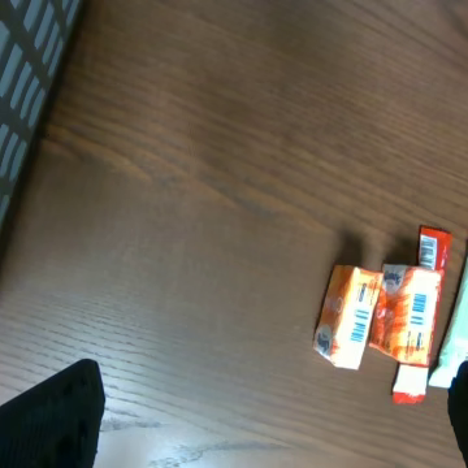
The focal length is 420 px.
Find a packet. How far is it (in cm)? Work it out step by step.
Position in the image: (341, 336)
Endpoints: (333, 364), (359, 267)
Size in pixels = √((359 − 333)² + (364 − 267)²) = 100 px
Actual size ≈ 7.4 cm
Depth = focal length × actual size / size in pixels = 420 × 7.4 / 100 = 31.1 cm
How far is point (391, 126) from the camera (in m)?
0.382
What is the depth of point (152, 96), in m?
0.337
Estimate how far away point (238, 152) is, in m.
0.350
